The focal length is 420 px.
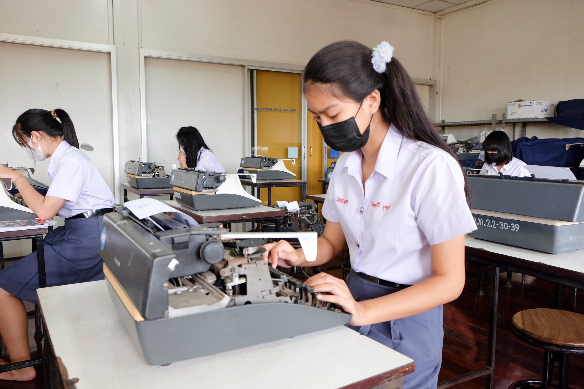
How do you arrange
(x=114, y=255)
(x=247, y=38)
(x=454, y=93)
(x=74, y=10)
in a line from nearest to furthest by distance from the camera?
(x=114, y=255) < (x=74, y=10) < (x=247, y=38) < (x=454, y=93)

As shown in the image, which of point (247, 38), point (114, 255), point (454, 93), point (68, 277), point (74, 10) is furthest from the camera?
point (454, 93)

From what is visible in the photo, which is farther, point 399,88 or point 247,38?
point 247,38

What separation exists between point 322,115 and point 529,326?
44.3 inches

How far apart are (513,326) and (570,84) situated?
459 centimetres

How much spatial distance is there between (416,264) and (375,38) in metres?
5.76

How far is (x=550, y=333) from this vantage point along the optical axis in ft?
4.76

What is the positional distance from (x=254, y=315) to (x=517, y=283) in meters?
3.51

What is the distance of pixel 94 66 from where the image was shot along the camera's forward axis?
177 inches

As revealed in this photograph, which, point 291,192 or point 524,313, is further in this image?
point 291,192

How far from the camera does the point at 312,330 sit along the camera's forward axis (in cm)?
84

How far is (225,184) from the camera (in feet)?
8.87

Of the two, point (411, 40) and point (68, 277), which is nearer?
point (68, 277)

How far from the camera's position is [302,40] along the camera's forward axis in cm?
564

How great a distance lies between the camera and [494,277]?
1.81 metres

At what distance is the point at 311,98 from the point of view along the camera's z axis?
3.34 ft

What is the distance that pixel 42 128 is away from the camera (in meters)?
2.19

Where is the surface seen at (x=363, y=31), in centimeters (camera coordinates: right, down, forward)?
(103, -237, 607)

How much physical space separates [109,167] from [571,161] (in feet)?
16.4

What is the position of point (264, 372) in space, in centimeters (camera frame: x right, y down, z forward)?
(-5, 31, 74)

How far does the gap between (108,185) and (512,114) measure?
485cm

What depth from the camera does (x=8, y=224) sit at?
1.89 meters

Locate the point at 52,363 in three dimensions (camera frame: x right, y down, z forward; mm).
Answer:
(-727, 512, 1269)
